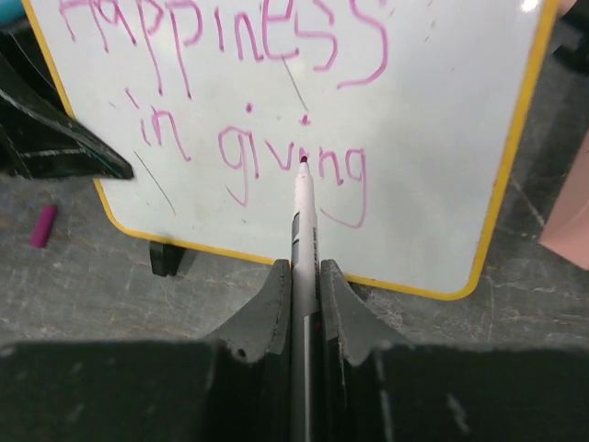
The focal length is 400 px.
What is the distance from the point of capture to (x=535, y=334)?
0.273m

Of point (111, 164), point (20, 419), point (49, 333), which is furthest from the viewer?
point (49, 333)

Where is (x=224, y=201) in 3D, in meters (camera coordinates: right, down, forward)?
(-0.052, -0.015, 0.297)

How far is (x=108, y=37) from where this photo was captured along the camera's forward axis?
261mm

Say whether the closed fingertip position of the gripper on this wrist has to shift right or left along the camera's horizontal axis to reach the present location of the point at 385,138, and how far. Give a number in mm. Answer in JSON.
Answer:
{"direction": "right", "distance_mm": 48}

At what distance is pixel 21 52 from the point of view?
0.292 meters

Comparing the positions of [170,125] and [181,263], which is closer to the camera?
[170,125]

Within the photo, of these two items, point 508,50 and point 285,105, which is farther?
point 285,105

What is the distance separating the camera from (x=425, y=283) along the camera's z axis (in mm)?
270

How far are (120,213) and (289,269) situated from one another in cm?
25.7

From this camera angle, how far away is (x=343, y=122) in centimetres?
23.5

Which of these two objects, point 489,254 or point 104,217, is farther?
point 104,217

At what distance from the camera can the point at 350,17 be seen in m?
0.206

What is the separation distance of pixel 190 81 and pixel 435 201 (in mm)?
173

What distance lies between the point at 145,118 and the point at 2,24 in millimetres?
125

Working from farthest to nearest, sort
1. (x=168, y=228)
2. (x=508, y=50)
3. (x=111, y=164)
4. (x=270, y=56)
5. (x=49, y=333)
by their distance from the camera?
(x=49, y=333), (x=168, y=228), (x=111, y=164), (x=270, y=56), (x=508, y=50)

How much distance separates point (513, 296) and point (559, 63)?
0.210m

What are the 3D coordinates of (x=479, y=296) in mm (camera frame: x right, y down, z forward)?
(138, 56, 289)

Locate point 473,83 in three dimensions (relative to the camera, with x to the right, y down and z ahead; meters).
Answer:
(0.092, -0.071, 0.200)

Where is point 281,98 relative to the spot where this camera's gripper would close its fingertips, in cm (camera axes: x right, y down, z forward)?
(-1.4, -9.2, 9.3)

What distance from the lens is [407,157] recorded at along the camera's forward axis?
0.762ft

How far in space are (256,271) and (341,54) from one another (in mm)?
187

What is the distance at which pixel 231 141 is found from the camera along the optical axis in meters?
0.269

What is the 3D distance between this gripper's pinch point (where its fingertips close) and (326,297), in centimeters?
4.6

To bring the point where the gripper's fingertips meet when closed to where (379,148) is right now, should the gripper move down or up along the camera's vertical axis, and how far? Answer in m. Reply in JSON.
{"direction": "up", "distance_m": 0.061}

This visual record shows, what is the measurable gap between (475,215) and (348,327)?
18.2cm

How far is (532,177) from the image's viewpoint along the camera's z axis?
0.308 meters
